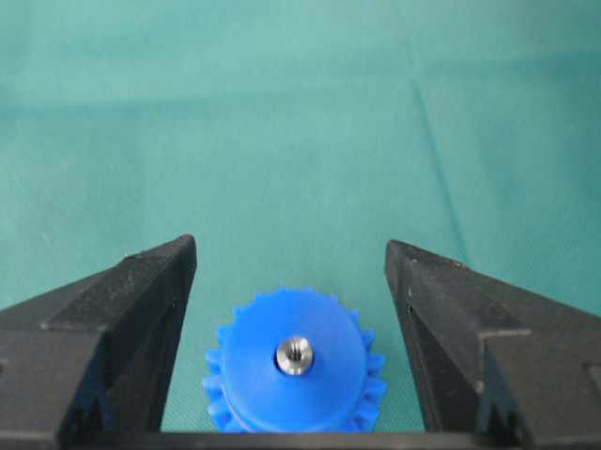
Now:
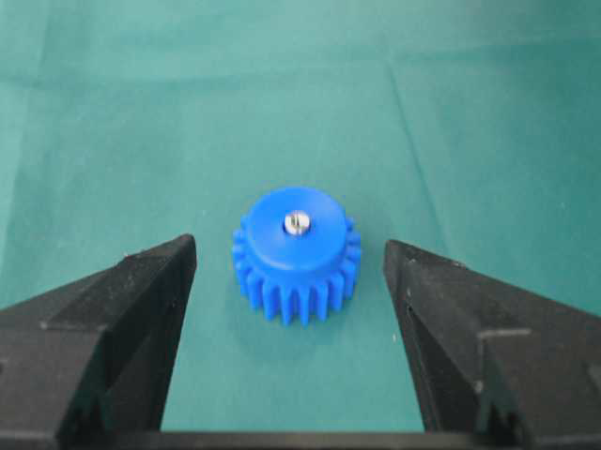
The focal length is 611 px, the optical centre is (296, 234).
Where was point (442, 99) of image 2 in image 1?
[486, 129]
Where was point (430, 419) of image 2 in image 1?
on the gripper
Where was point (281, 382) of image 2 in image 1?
out of view
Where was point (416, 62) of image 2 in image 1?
[450, 77]
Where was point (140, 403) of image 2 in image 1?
on the gripper
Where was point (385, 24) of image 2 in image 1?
[408, 26]
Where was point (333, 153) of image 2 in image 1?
[346, 205]
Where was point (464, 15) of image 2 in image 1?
[508, 13]
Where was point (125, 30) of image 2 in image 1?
[75, 32]
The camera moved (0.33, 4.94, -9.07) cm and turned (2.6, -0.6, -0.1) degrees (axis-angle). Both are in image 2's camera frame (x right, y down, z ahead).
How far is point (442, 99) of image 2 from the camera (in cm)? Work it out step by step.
Match in image 1: (486, 129)
Lens distortion: small
With the camera's turn undone = (486, 129) rotated by (-2.6, 0.6, 0.1) degrees = (492, 157)
Disparity in y = 157 - 99 = 58 px
Pixels from centre = 157 - 234 = -77 px
Depth = (focal length * move down - pixels from centre * move ahead) / disparity = (611 * 4.94 - (-77) * (-9.07)) / 58 = (3018.34 - 698.39) / 58 = 2319.95 / 58 = 40.0 cm
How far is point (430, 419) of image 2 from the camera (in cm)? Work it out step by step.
Match in image 1: it moves with the camera, so can't triangulate
Depth ≈ 12.7 cm
